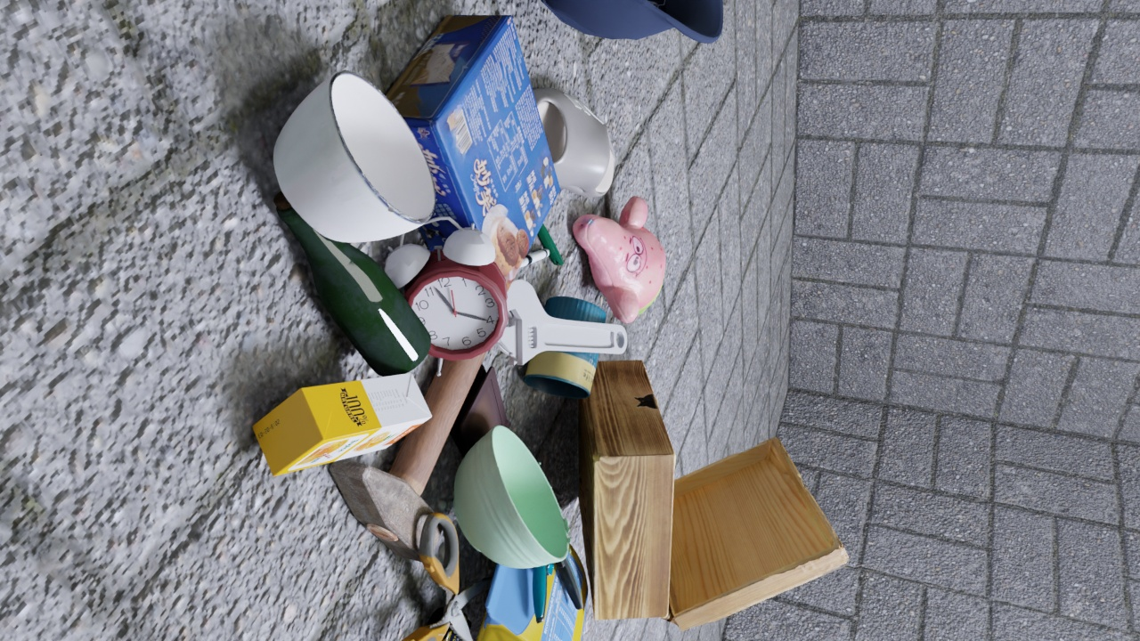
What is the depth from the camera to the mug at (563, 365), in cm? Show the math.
Edge pixels: (577, 298), (551, 395)
Real span parallel to the image plane ~ 12.4 cm
Apparent span = sqrt((577 - 551)**2 + (395 - 298)**2) = 100 px
Focal length ~ 820 px
Distance = focal length * real span / apparent span = 820 * 12.4 / 100 = 101.7 cm
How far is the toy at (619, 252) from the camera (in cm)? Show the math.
Edge pixels: (587, 214), (629, 323)
Real span parallel to the image plane ~ 16.4 cm
Apparent span = sqrt((629 - 587)**2 + (323 - 214)**2) = 117 px
Distance = focal length * real span / apparent span = 820 * 16.4 / 117 = 114.9 cm
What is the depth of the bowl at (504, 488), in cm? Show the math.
Edge pixels: (491, 429), (558, 562)
Real span parallel to the image plane ~ 15.3 cm
Apparent span = sqrt((558 - 491)**2 + (562 - 429)**2) = 149 px
Distance = focal length * real span / apparent span = 820 * 15.3 / 149 = 84.2 cm
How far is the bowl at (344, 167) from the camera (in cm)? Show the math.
Edge pixels: (317, 85), (414, 229)
Real span parallel to the image plane ~ 12.0 cm
Apparent span = sqrt((414 - 317)**2 + (229 - 85)**2) = 174 px
Distance = focal length * real span / apparent span = 820 * 12.0 / 174 = 56.6 cm
